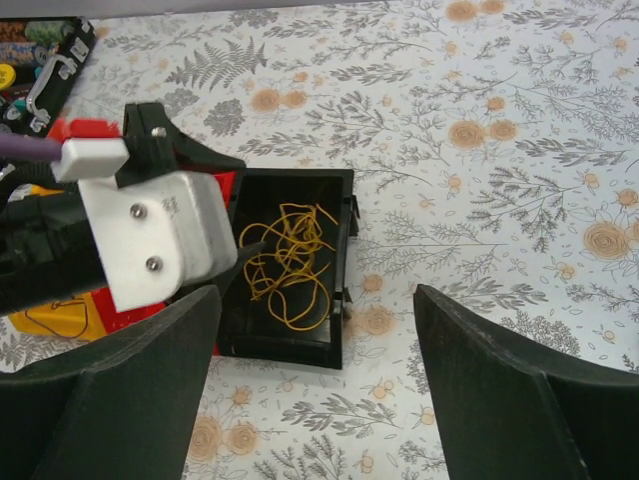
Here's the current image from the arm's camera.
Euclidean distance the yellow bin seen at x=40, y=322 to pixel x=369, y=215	372 millimeters
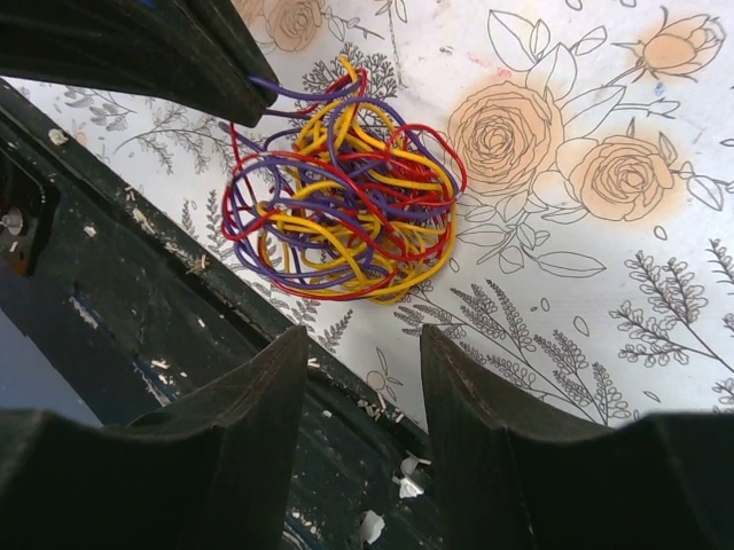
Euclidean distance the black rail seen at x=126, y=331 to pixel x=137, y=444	256 millimeters
